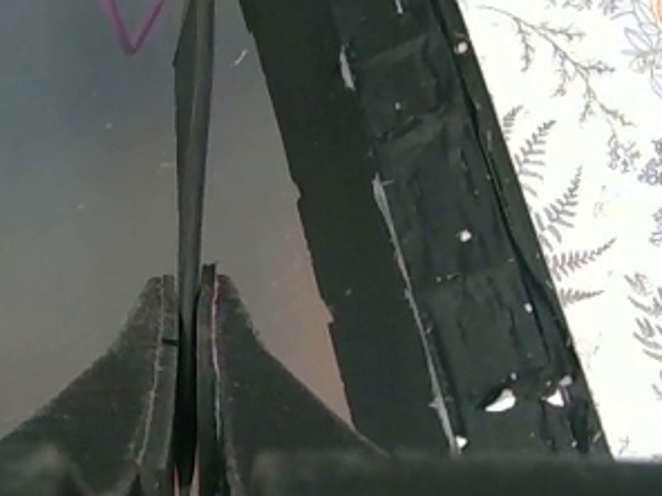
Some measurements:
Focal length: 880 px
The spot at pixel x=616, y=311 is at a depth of 47.6 centimetres.
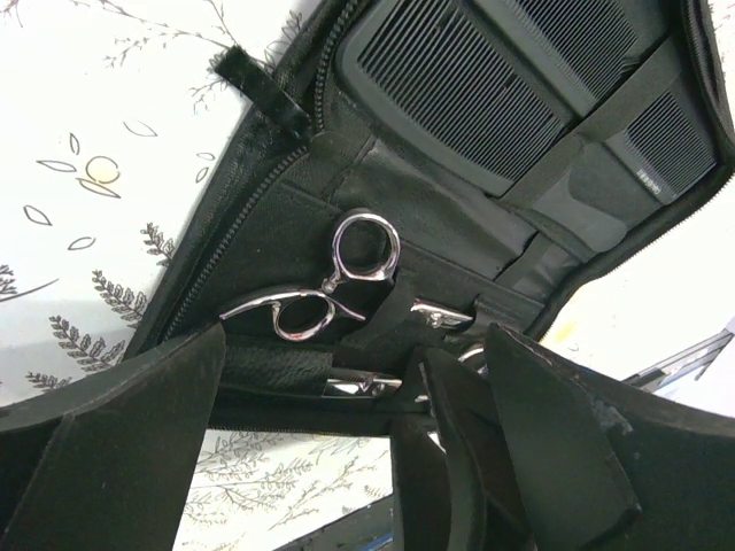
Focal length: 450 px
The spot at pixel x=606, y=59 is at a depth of 14.3 centimetres.
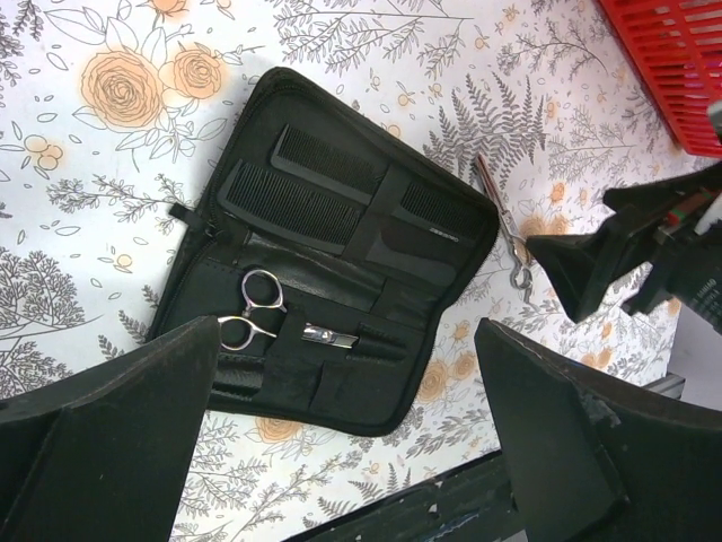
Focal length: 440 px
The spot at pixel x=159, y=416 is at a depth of 10.4 centimetres.
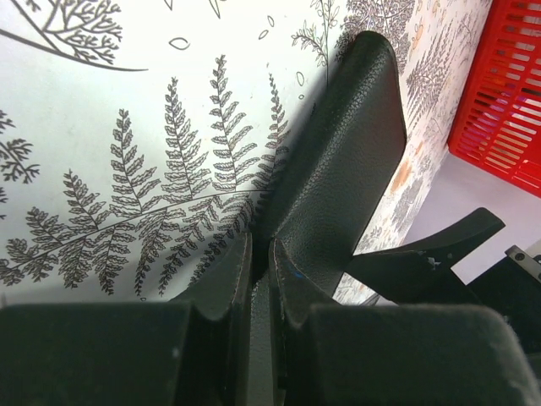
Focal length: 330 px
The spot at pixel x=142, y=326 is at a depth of 3.2 centimetres.
